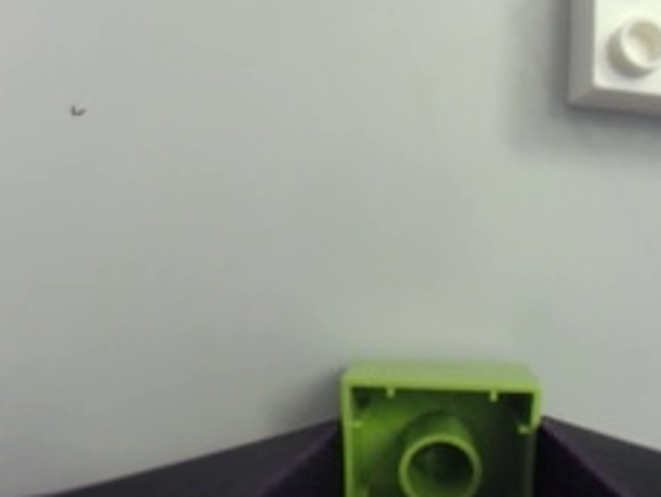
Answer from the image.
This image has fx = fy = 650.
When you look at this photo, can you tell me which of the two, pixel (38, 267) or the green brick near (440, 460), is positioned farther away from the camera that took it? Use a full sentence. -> Comparing how far pixel (38, 267) and the green brick near (440, 460) are from the camera, the farther is pixel (38, 267).
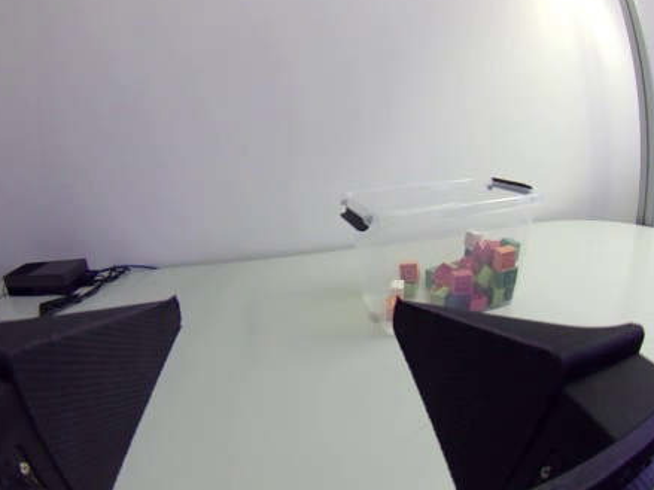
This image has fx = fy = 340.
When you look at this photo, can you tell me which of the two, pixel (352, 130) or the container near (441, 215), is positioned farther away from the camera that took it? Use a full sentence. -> Comparing how far pixel (352, 130) and the container near (441, 215) are from the camera, the farther is pixel (352, 130).
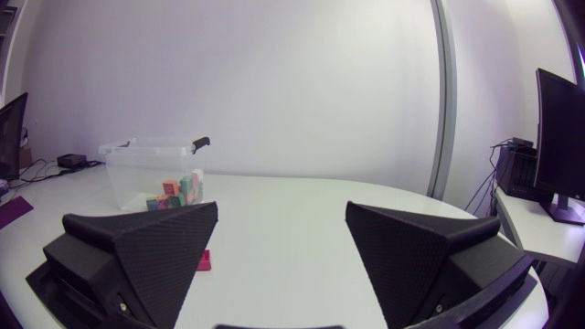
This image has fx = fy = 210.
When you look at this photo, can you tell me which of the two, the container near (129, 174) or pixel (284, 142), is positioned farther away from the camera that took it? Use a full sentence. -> Comparing how far the container near (129, 174) and pixel (284, 142) are from the camera, the farther is pixel (284, 142).
